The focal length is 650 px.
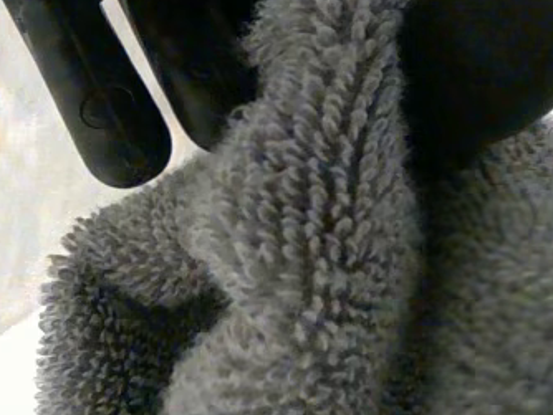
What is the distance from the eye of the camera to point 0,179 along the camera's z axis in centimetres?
56.7

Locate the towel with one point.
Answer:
[333, 267]

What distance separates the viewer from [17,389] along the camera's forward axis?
1.618 feet

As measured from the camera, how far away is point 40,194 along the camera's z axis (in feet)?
1.912

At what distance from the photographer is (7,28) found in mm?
552
